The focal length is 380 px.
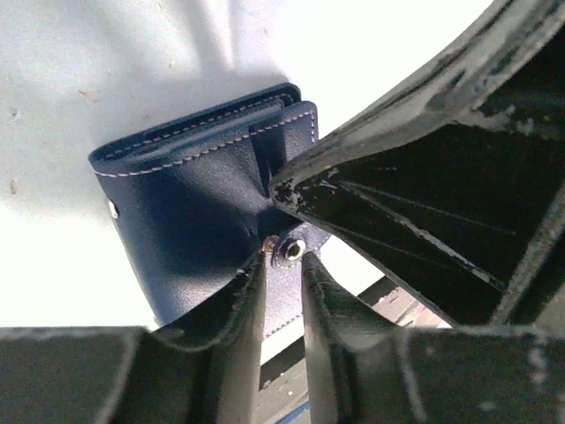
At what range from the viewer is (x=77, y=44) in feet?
0.31

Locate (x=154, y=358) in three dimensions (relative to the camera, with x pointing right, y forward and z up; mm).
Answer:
(-11, 34, -13)

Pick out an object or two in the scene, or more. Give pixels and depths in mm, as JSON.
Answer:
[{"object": "card holder", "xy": [190, 203], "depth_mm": 118}]

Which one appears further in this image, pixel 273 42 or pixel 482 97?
pixel 273 42

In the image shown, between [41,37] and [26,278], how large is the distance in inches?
2.77

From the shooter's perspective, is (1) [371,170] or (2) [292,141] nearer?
(1) [371,170]

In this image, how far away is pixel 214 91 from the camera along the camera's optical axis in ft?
0.40

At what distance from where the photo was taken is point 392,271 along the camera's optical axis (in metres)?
0.11

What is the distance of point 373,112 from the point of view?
0.10m

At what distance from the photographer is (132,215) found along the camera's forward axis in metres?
0.11

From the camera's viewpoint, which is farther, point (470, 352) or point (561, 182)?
point (561, 182)

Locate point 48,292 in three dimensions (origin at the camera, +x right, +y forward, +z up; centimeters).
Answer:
(-7.5, 12.2, -2.6)

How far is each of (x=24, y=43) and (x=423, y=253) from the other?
0.375ft

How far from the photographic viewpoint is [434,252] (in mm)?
104

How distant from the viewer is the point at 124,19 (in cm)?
9.7

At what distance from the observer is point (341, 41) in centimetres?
14.2

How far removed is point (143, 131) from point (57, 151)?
24mm

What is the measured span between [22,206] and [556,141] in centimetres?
12.6
